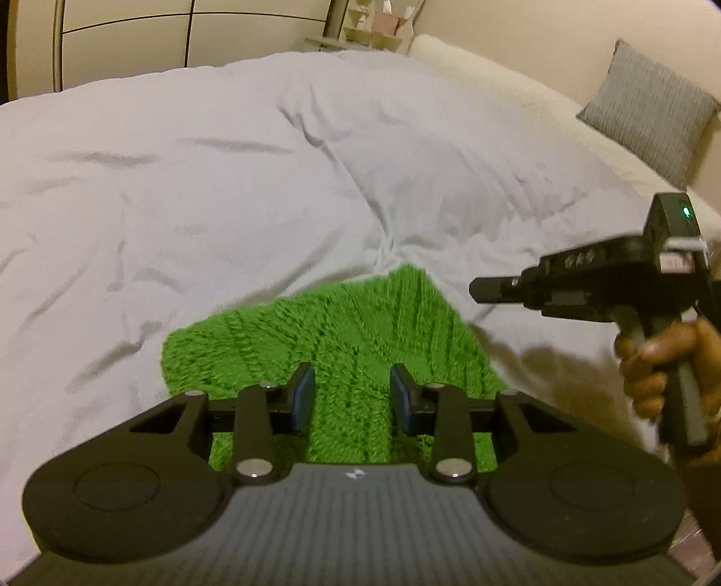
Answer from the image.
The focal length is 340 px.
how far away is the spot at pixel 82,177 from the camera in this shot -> 323 mm.
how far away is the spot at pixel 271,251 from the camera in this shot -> 332 mm.
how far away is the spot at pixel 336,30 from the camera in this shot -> 1625 mm.
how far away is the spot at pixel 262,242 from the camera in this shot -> 337 mm.
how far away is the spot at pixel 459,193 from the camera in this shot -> 447 mm.
